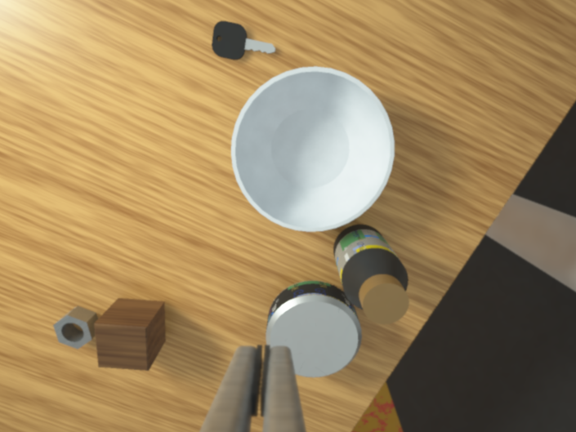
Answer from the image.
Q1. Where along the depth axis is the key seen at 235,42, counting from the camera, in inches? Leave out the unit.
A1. 10.6

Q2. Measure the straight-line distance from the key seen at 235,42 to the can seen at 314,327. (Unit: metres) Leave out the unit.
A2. 0.241

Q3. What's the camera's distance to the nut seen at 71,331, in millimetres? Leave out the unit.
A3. 341

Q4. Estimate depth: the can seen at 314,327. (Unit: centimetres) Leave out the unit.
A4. 30.3

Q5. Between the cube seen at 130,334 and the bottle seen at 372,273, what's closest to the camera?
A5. bottle

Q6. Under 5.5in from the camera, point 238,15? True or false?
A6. False.

